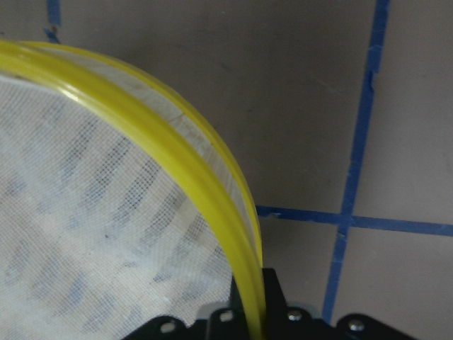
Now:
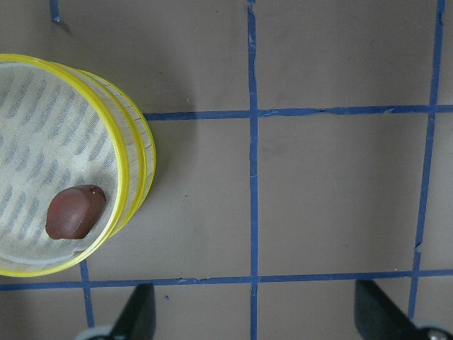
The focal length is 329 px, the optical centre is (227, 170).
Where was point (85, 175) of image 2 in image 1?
out of view
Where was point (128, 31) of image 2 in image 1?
out of view
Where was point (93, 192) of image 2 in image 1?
out of view
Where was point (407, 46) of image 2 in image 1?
[307, 122]
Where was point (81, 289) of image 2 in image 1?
out of view
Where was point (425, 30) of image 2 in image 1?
[340, 99]
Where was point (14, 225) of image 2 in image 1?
out of view
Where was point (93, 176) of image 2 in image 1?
out of view
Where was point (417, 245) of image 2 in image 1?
out of view
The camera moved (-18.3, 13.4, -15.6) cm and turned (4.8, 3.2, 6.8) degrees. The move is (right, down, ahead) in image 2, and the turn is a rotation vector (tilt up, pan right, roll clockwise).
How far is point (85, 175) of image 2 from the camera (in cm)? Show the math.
Same point in image 1: out of view, so can't triangulate
Depth ≈ 35.4 cm
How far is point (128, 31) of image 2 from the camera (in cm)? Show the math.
Same point in image 1: out of view, so can't triangulate
Depth ≈ 40.9 cm
